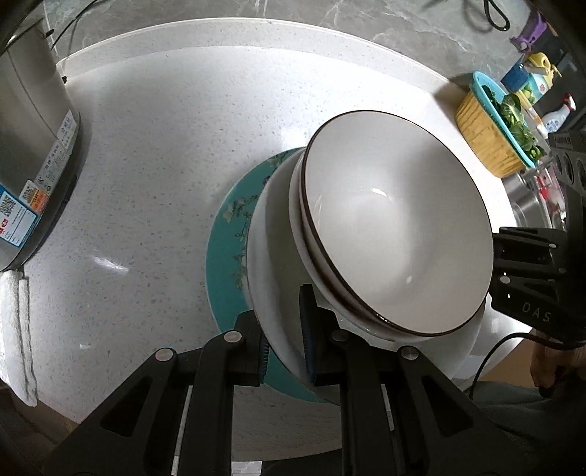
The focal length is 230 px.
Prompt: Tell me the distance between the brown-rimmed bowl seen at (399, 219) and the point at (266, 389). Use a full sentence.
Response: The brown-rimmed bowl seen at (399, 219) and the point at (266, 389) sit about 0.171m from each other.

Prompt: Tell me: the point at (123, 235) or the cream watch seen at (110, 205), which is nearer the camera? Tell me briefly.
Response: There isn't a cream watch in this view.

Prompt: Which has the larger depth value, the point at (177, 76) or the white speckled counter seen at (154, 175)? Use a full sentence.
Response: Out of the point at (177, 76) and the white speckled counter seen at (154, 175), the one further from the camera is the point at (177, 76).

